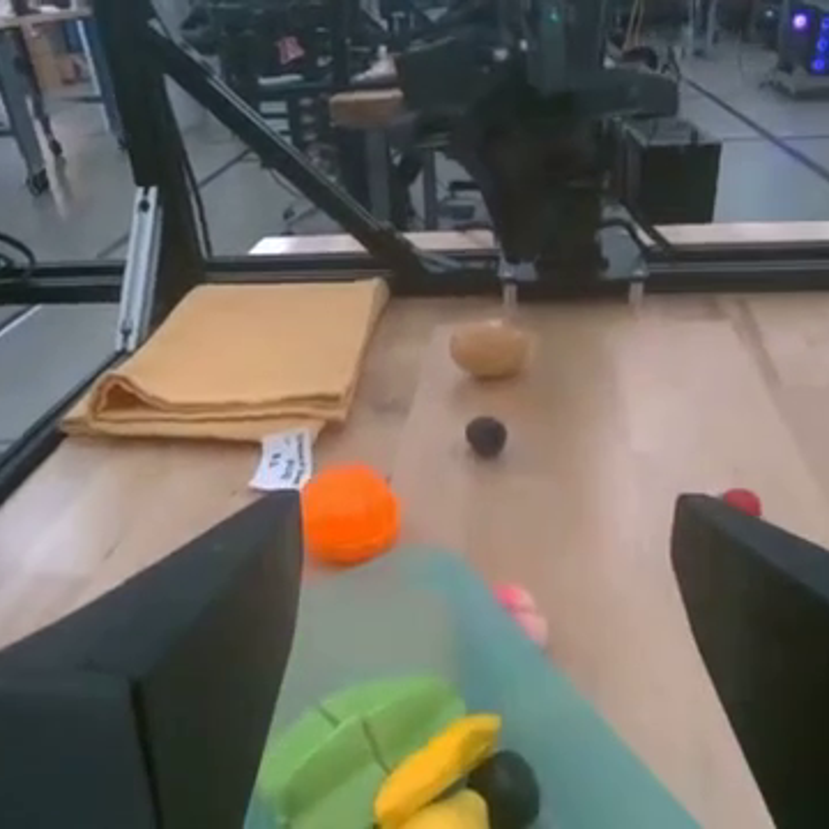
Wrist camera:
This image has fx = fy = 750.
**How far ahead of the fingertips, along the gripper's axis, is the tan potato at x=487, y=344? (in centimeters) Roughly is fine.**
40 centimeters

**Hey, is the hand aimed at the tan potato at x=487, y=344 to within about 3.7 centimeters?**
no

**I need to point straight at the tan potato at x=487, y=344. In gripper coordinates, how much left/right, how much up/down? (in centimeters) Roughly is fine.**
right by 3 centimeters, then down by 8 centimeters

